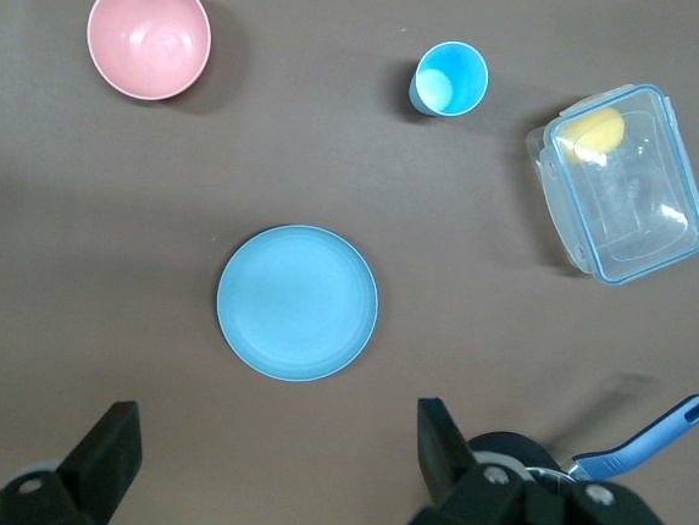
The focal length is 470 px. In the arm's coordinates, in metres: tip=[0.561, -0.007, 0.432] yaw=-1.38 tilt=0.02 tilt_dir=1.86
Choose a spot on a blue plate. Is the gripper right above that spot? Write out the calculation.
Blue plate: at (297, 298)
Going straight down, the gripper lands at: (304, 240)
Gap right in the picture ≈ -0.011 m
Gap up in the picture ≈ -0.075 m
Picture right, in the arm's axes = (cos(yaw), sin(yaw)) = (cos(-1.38), sin(-1.38)) = (0.190, -0.982)
Picture up, in the arm's axes = (-sin(yaw), cos(yaw)) = (0.982, 0.190)
Move = gap right × picture right + gap up × picture up = -0.011 × (0.190, -0.982) + (-0.075) × (0.982, 0.190) = (-0.076, -0.003) m
Goal = tip + move = (0.561, -0.007) + (-0.076, -0.003) = (0.485, -0.010) m
Distance to move = √((-0.076)² + (-0.003)²) = 0.076 m
Lined up (within 0.02 m)? 0.076 ≥ 0.02, so no
